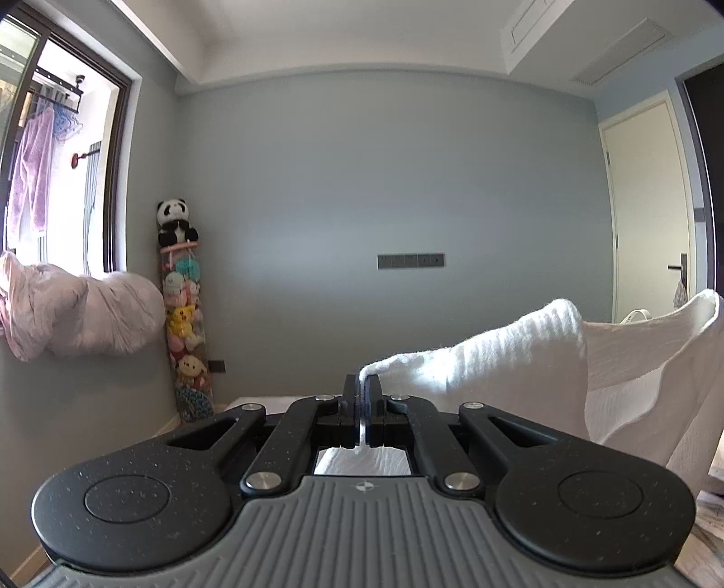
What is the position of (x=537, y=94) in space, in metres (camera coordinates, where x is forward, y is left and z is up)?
(1.952, -1.325, 1.599)

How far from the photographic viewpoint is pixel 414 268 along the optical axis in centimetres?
208.2

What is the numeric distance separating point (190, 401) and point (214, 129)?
1.852 metres

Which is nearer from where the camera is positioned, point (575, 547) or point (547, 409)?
point (575, 547)

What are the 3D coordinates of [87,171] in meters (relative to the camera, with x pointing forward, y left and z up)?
(2.056, 2.447, 1.177)

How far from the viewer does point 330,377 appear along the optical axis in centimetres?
211.5

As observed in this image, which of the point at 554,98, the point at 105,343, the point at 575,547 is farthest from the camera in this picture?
the point at 554,98

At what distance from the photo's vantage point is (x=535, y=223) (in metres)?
2.065

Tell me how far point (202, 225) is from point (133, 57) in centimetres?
126.4

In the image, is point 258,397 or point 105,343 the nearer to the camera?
point 105,343

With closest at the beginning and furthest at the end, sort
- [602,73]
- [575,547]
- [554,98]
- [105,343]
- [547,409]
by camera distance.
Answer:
[575,547]
[547,409]
[105,343]
[602,73]
[554,98]

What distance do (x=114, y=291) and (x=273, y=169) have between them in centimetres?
122.8

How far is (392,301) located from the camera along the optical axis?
6.870ft

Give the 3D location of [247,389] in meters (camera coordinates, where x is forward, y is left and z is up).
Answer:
(2.145, 0.789, -0.582)

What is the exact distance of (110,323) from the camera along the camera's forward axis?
1.261 metres

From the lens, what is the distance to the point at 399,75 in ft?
6.373

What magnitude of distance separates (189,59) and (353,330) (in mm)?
2188

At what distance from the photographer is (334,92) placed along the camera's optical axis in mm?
1950

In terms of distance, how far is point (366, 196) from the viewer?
2.037 meters

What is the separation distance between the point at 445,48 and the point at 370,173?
1.139 meters

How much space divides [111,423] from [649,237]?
3.478 m

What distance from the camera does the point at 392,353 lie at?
211.0cm
